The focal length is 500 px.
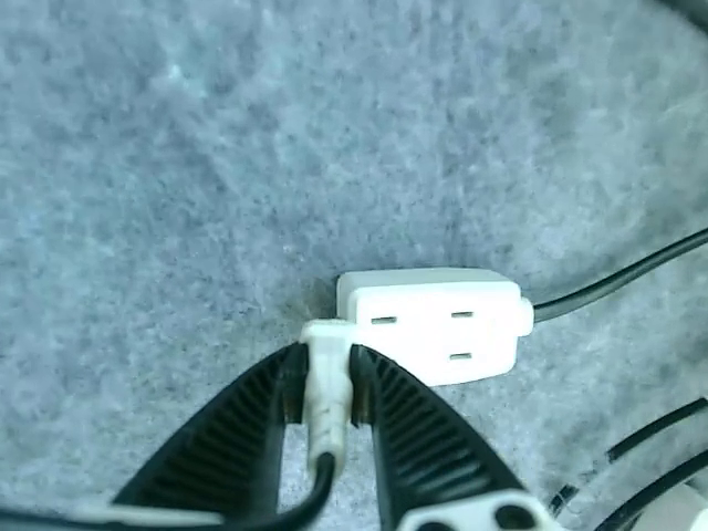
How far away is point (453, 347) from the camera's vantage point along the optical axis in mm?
141

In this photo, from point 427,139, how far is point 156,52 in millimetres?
73

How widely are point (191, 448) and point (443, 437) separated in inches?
1.81

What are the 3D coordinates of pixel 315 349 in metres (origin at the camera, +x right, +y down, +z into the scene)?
(-0.012, 0.021, 0.124)

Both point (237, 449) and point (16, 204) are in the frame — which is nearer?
point (237, 449)

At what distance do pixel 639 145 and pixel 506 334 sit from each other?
7.3 centimetres

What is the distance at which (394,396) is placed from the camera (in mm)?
108

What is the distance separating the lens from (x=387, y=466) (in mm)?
89

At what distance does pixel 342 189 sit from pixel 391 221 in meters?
0.017

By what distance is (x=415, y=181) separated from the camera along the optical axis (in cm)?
14.4

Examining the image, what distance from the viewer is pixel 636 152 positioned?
0.510 feet

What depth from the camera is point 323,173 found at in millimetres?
138

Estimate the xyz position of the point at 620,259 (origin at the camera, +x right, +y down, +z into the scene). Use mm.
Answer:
(83, -2, 163)

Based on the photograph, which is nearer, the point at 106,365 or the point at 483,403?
the point at 106,365

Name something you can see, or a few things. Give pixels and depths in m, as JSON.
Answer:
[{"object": "outlet socket", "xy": [437, 321], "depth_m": 0.138}]

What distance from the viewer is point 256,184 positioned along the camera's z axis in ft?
0.443

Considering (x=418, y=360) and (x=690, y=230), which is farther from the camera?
(x=690, y=230)

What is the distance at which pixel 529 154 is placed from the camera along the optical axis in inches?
5.85
